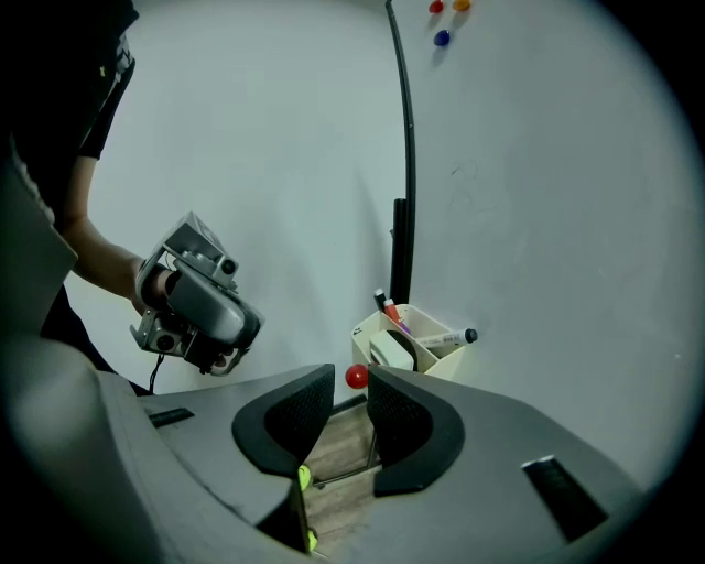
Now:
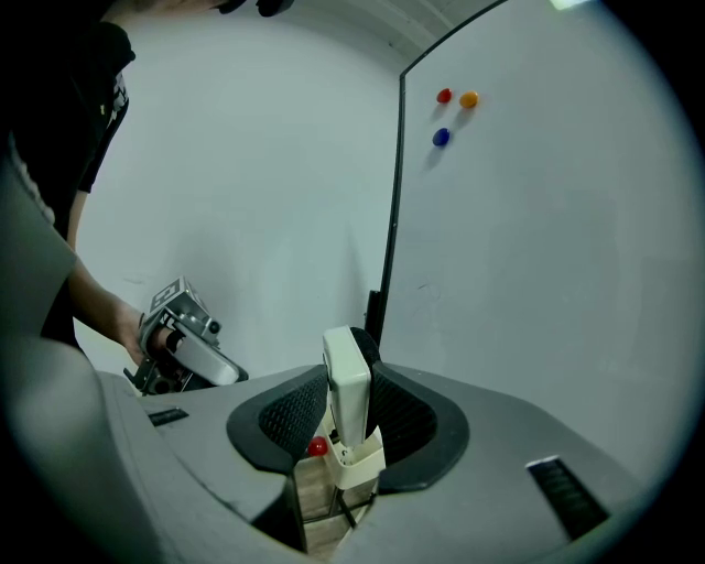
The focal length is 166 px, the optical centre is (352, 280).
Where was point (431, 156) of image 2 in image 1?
[434, 57]
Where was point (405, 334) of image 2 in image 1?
[443, 230]
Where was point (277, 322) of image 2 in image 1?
[297, 274]
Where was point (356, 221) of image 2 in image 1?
[363, 161]
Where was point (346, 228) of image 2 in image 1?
[354, 168]
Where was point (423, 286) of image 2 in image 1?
[455, 170]
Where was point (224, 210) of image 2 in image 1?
[224, 172]
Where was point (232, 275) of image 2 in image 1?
[245, 234]
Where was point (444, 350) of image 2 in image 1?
[494, 228]
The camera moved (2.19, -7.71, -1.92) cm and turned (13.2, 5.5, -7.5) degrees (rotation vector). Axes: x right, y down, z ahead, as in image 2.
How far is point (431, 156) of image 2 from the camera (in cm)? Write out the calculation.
In image 1: (434, 57)
Lens distortion: too large to triangulate
Depth ~ 19.7 cm
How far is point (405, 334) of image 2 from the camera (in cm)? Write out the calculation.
In image 1: (443, 230)
Lens distortion: too large to triangulate
Depth ~ 21.8 cm
